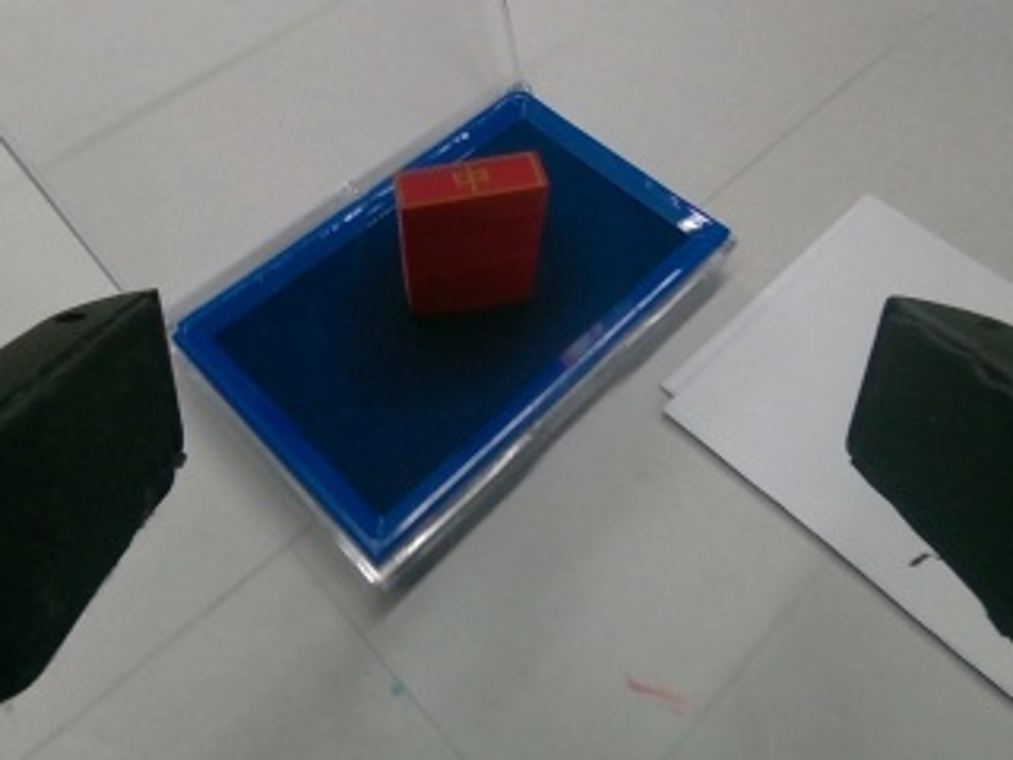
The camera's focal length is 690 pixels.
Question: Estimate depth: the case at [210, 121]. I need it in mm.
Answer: About 234 mm

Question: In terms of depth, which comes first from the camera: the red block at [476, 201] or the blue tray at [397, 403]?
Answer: The red block

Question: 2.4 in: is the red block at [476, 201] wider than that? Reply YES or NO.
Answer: NO

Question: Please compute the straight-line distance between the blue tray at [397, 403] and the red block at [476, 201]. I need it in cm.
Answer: About 5.3 cm

